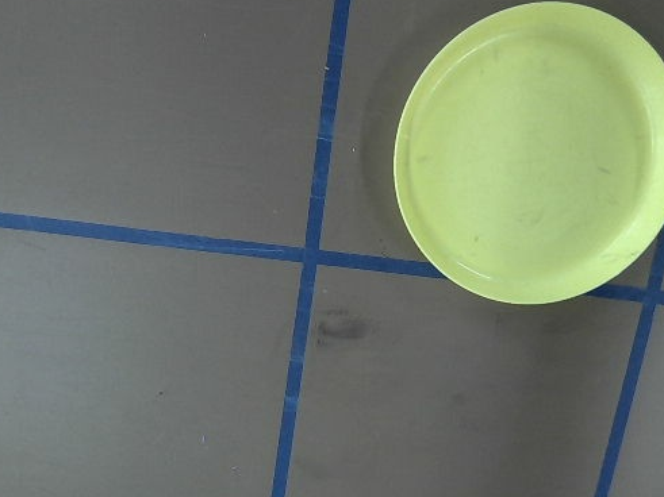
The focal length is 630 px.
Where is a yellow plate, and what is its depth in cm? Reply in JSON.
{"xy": [540, 151], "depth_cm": 41.2}
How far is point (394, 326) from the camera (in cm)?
43.9
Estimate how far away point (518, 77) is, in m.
0.40
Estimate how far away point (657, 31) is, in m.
0.40
